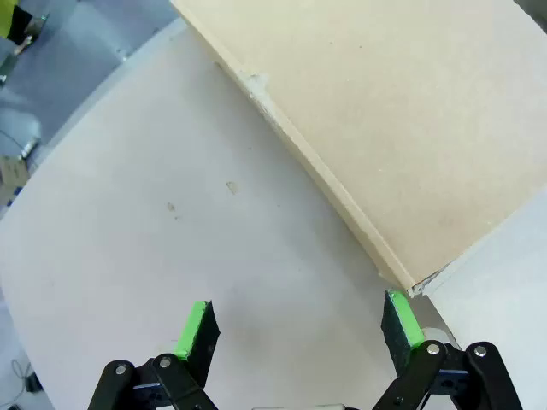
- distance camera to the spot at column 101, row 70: 143.6 cm.
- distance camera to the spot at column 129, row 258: 27.1 cm.
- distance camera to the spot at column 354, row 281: 23.0 cm.
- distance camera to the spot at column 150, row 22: 140.8 cm.
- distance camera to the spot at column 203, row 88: 27.9 cm.
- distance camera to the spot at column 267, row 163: 25.6 cm.
